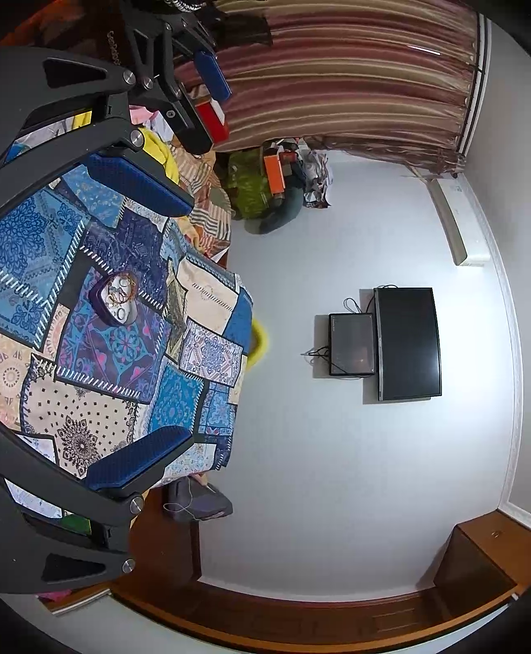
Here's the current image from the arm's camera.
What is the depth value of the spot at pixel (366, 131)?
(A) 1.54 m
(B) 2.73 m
A
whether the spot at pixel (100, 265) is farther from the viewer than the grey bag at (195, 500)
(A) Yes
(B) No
B
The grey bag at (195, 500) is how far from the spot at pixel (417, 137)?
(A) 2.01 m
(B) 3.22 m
B
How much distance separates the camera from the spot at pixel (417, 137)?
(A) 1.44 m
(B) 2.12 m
A
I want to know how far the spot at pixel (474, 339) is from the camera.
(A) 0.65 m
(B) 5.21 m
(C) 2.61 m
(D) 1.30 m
D
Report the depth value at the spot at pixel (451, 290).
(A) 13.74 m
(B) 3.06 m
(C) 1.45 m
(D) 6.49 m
C
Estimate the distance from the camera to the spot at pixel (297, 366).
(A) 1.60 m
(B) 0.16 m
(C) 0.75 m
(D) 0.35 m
A
